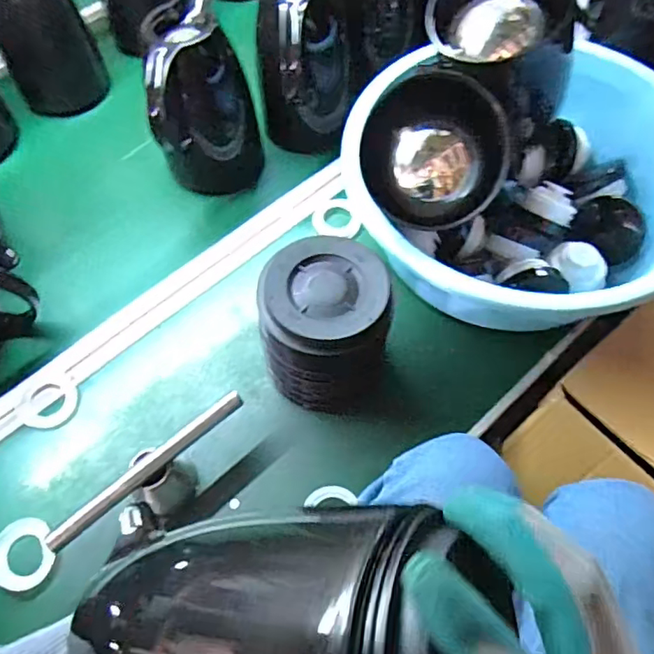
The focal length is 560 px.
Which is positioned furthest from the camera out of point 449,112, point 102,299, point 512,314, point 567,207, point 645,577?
point 102,299

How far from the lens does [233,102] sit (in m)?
0.682

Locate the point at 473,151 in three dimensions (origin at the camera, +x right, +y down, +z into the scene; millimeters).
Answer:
(131, -158, 503)

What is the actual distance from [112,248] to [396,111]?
0.449 metres

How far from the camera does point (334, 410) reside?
1.969 ft

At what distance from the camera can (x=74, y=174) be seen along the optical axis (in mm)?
786

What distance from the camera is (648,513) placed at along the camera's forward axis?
15.75 inches

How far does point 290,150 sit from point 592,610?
27.60 inches

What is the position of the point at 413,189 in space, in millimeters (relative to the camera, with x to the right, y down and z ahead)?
(81, -130, 526)

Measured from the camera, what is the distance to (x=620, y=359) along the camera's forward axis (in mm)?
573

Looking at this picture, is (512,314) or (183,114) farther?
(183,114)

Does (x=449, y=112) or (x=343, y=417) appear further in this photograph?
(x=343, y=417)

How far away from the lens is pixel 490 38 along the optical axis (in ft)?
1.739

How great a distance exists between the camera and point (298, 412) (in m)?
0.593

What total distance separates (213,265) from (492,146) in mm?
352

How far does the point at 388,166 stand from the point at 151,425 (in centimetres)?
35.3

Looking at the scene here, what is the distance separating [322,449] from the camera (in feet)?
1.889

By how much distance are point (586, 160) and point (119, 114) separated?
0.658 meters

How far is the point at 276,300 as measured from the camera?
19.33 inches

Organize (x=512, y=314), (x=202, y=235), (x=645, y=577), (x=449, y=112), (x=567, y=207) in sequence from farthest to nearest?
(x=202, y=235), (x=567, y=207), (x=512, y=314), (x=449, y=112), (x=645, y=577)

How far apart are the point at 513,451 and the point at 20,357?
1.867ft

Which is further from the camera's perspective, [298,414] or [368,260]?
[298,414]

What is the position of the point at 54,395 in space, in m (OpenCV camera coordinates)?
(-0.295, 0.075, 0.607)
